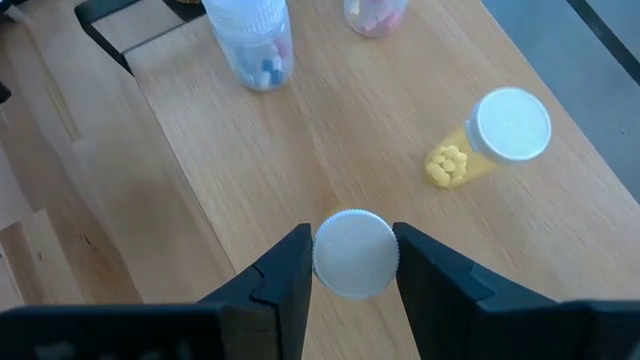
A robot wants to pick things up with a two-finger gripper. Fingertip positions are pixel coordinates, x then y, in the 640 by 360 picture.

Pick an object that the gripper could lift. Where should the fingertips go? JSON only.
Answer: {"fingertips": [[438, 103], [505, 198]]}

